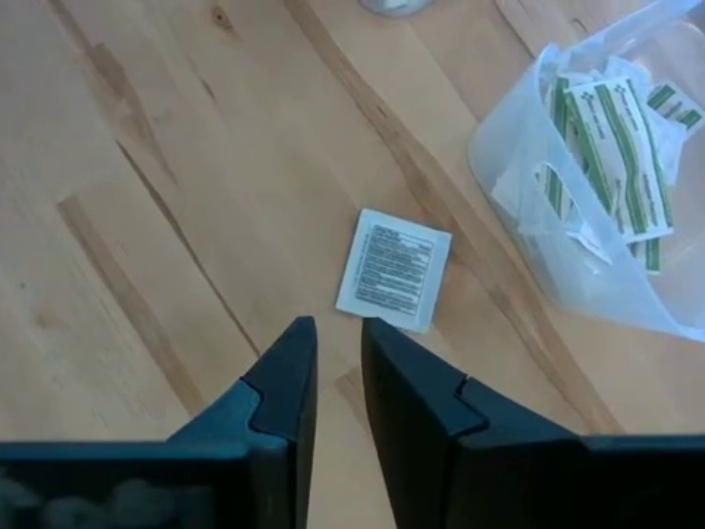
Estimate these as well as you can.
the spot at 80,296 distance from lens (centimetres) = 22.5
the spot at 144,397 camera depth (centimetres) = 22.7
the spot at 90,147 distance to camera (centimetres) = 23.2
